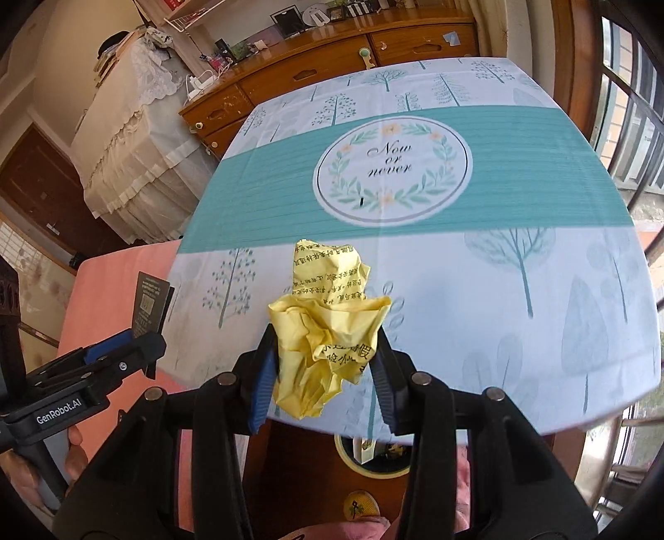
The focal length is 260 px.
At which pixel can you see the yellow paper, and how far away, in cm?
[328, 332], 10.0 cm

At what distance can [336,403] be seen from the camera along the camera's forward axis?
0.611ft

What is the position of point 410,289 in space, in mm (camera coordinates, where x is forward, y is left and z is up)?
(210, -73, -25)

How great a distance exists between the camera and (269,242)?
306 millimetres

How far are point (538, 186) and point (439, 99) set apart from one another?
225 millimetres

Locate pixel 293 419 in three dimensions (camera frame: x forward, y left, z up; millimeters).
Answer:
(192, 28, -139)

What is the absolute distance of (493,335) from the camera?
161 millimetres

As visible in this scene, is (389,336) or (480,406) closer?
(480,406)

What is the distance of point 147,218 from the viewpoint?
4.830 feet

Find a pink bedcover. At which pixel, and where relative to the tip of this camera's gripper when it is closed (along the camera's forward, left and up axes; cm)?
[108, 299], offset (61.8, 87.4, -12.0)

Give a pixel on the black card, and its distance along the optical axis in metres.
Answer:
(150, 305), 0.157 metres

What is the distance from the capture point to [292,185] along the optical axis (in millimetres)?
343

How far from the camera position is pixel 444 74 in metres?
0.361

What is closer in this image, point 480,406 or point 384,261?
point 480,406

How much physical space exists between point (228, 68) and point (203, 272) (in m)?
1.293

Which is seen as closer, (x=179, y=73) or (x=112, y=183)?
(x=179, y=73)

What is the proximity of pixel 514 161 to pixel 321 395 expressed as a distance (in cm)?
30.6

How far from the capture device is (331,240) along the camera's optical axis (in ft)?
0.884

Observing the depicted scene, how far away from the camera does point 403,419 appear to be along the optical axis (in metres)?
0.064

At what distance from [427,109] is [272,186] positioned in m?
0.266
